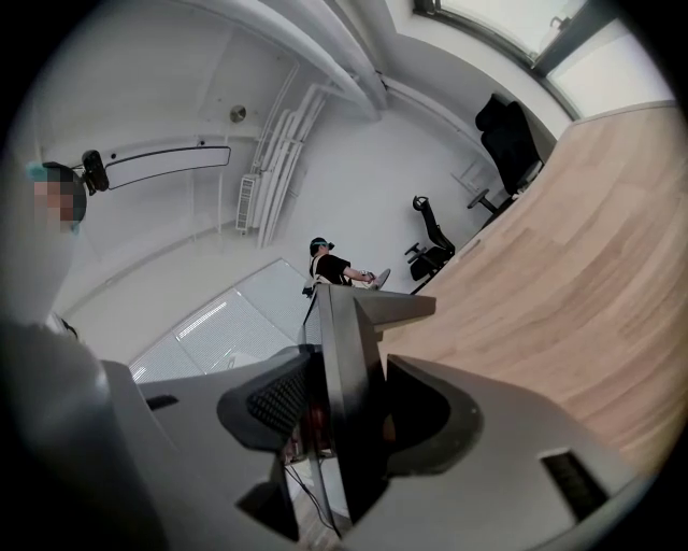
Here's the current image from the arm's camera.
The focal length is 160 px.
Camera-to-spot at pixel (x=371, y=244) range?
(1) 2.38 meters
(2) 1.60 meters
(1) 2.38 meters

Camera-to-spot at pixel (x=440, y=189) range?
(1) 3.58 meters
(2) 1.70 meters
(2) 1.70 meters

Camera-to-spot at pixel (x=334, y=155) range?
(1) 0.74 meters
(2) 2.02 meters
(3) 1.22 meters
(2) 2.02 meters

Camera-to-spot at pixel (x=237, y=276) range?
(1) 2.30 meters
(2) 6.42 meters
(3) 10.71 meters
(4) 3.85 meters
(1) 2.30 meters

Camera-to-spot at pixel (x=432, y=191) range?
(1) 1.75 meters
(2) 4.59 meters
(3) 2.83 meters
(1) 1.75 meters

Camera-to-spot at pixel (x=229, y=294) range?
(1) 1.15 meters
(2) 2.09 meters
(2) 2.09 meters

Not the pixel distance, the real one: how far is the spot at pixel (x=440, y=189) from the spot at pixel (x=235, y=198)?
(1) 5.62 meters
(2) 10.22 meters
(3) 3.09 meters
(3) 3.09 meters

